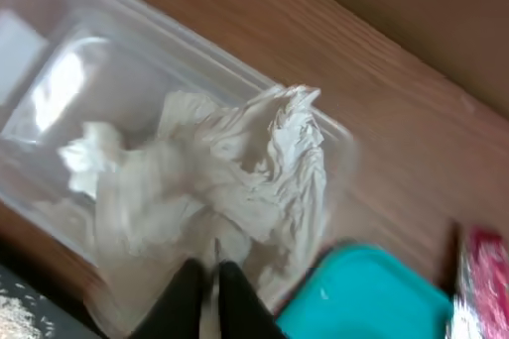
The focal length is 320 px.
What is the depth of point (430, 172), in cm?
34.2
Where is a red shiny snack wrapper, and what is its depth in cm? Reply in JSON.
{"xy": [486, 302], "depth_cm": 30.8}
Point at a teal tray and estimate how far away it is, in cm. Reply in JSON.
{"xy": [365, 299], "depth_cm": 32.5}
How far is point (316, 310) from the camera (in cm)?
32.5
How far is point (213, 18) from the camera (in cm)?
36.8
